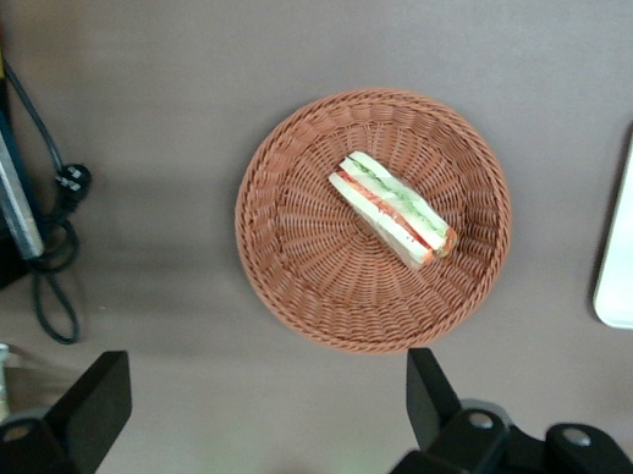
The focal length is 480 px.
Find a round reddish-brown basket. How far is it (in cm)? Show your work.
Pixel: (301, 265)
Edges: (235, 220), (510, 220)
Span in pixels = 510 − 235 = 275 px
Actual span ≈ 29.3 cm
Distance from the camera = focal length × actual span ÷ span in pixels = 480 × 29.3 ÷ 275 = 51.1 cm
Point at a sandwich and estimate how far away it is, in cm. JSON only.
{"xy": [394, 210], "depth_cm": 49.5}
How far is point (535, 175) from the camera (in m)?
0.548
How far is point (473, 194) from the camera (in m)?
0.528
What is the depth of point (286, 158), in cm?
52.0
